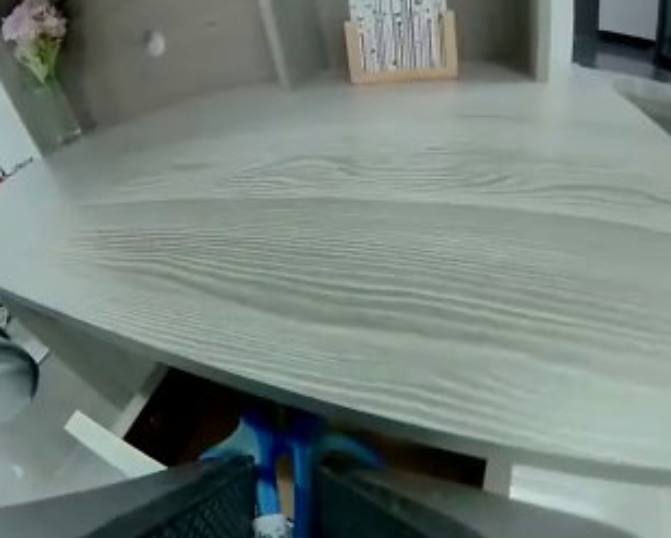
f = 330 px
In camera coordinates, point [526, 164] has a depth of fifteen centimetres.
In camera coordinates, point [380, 186] has a depth of fifteen centimetres.
In camera coordinates, point [44, 112] has a depth of forty-nine centimetres.
In camera coordinates, point [253, 221] has a depth of fourteen centimetres.
In camera coordinates, point [391, 382] has a depth of seven centimetres.
In camera coordinates, point [319, 512] has a depth of nine centimetres.
The scene depth at point [480, 349] is eight centimetres.
distance from point [526, 164] to point [319, 512] is roughly seventeen centimetres
